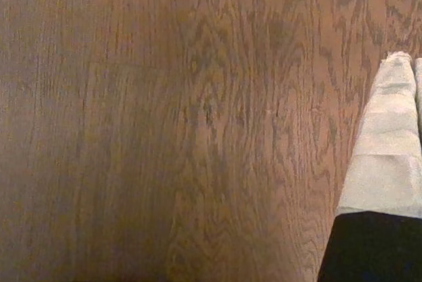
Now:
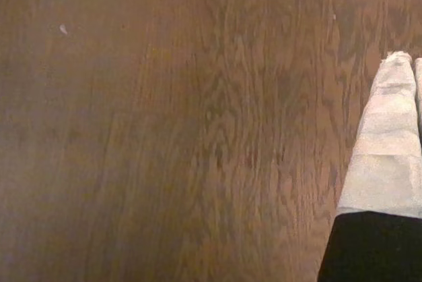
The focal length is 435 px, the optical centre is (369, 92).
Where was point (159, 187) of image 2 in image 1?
[146, 145]
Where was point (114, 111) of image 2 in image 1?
[89, 62]
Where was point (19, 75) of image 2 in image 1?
out of view
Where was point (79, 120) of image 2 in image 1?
[51, 72]
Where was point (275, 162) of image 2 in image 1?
[269, 118]
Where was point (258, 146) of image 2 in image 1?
[249, 100]
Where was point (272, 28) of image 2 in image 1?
out of view
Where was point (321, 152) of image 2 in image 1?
[319, 108]
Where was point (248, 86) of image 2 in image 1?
[236, 33]
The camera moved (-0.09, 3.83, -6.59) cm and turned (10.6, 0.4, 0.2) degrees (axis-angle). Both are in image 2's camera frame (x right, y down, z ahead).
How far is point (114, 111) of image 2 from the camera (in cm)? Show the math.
In image 1: (89, 62)
Lens distortion: small
Corrected for the turn = (89, 62) rotated by (-10.6, -0.4, -0.2) degrees = (83, 144)
Parallax in y = 144 - 111 = 33 px
Pixels from centre = 144 - 92 = 52 px
Depth = (focal length * move down - pixels from centre * move ahead) / parallax = (435 * 3.83 - 52 * (-6.59)) / 33 = (1666.05 - (-342.68)) / 33 = 2008.73 / 33 = 60.9 cm
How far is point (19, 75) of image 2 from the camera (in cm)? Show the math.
In image 1: out of view, so can't triangulate
Depth ~ 62.3 cm
